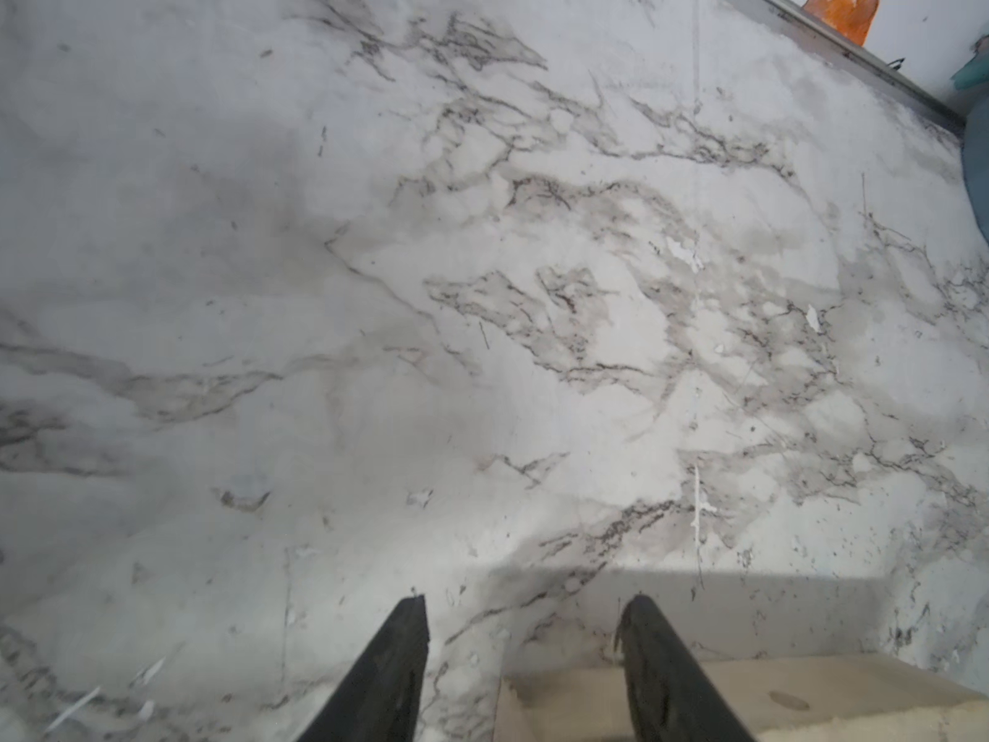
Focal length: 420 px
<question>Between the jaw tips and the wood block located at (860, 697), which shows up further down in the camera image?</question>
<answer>The wood block located at (860, 697) is further down in the camera image.</answer>
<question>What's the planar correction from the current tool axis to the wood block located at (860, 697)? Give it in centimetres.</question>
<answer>The alignment correction needed for the wood block located at (860, 697) in the tool frame is 12.9 cm to the right and 8.3 cm down.</answer>
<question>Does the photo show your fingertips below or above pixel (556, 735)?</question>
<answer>The fingertips appear above pixel (556, 735) in the photo.</answer>
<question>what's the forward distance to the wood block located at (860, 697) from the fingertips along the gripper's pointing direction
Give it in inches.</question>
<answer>About 1.0 in.</answer>
